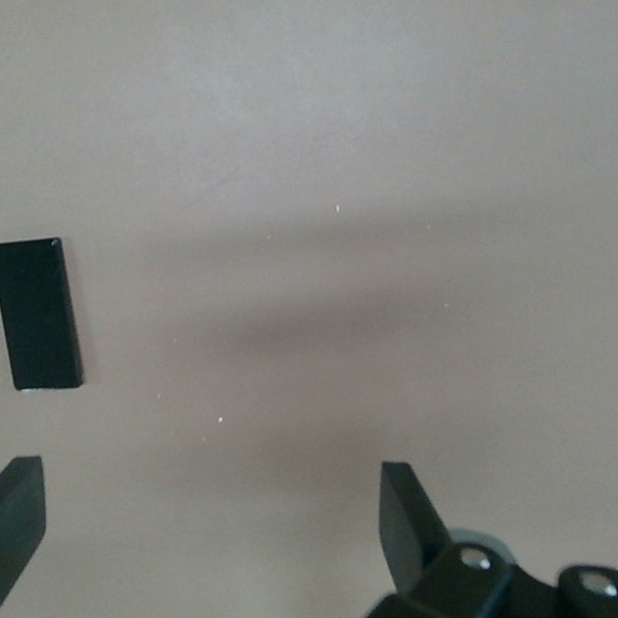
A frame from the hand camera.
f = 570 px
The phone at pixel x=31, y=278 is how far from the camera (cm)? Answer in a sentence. The depth of the phone at pixel x=31, y=278 is 57.7 cm.
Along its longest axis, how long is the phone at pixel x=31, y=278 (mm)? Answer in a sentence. The estimated length of the phone at pixel x=31, y=278 is 158 mm.
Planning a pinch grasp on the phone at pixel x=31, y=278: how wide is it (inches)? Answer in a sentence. Width-wise, the phone at pixel x=31, y=278 comes in at 2.9 in.
